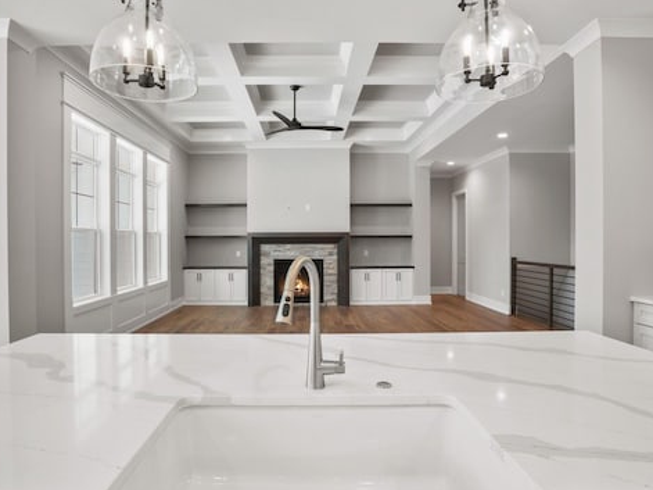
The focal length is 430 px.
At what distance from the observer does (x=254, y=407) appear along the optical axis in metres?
1.06

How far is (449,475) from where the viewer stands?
1020mm

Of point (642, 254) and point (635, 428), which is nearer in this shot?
point (635, 428)

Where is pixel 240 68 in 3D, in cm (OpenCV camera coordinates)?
(-87, -175, 437)

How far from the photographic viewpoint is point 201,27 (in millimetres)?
3155

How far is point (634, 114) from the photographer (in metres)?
3.10

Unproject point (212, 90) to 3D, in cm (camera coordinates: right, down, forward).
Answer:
(-142, -191, 543)

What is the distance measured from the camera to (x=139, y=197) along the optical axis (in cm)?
597

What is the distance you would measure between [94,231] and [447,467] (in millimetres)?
4815

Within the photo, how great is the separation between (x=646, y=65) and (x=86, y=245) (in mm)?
5210

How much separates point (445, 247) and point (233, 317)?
5342 millimetres

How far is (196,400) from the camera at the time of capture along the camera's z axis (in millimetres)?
1041

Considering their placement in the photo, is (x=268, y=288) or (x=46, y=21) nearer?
(x=46, y=21)

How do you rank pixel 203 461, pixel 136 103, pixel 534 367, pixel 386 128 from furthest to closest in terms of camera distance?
1. pixel 386 128
2. pixel 136 103
3. pixel 534 367
4. pixel 203 461

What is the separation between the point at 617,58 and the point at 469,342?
2.67 m

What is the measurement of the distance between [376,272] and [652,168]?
199 inches

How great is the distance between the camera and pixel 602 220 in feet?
10.1

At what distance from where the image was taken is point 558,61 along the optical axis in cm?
376

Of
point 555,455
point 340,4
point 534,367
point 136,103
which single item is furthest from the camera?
point 136,103

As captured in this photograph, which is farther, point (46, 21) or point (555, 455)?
point (46, 21)

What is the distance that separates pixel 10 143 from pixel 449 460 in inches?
139

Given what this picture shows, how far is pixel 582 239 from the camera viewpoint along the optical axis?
3298 mm

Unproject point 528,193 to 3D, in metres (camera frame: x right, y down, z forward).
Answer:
(3.28, -0.82, 7.20)
